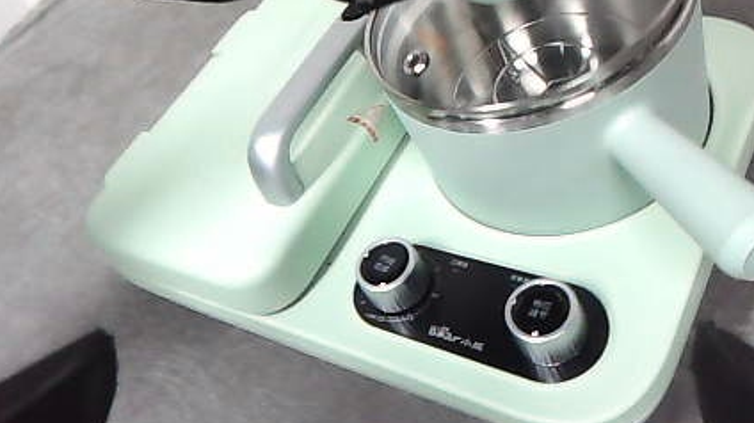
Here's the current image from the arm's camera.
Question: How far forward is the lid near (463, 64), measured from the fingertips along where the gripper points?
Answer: roughly 0.282 m

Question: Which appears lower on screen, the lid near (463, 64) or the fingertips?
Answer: the fingertips

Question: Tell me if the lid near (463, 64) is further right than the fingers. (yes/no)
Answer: yes

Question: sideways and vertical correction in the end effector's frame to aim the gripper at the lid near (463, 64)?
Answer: right by 0.029 m / down by 0.027 m

